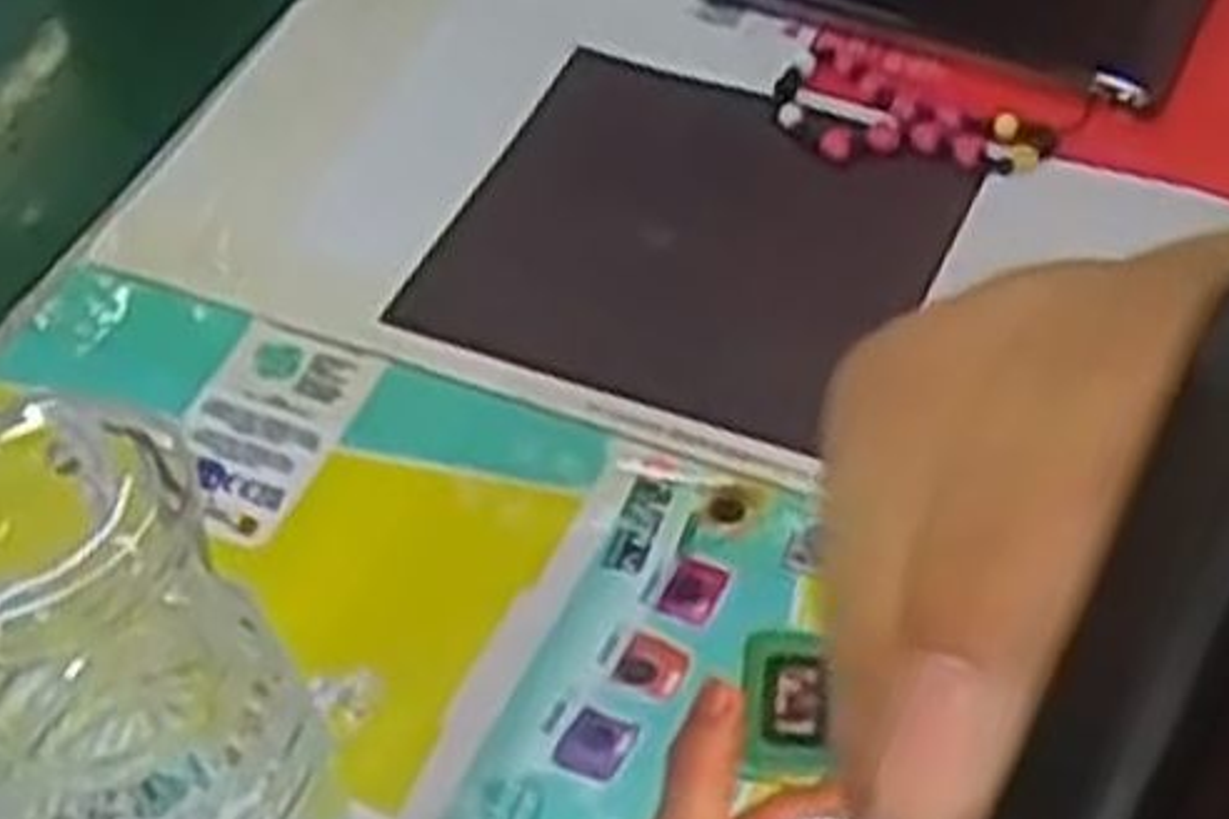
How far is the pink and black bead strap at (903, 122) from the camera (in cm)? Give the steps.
Edges: (786, 68), (1027, 172)
Physical size ≈ 8.5 cm
Apparent size = √((1027 − 786)² + (172 − 68)²) = 262 px
Focal length ≈ 1980 px
Depth = focal length × physical size / apparent size = 1980 × 8.5 / 262 = 64.2 cm
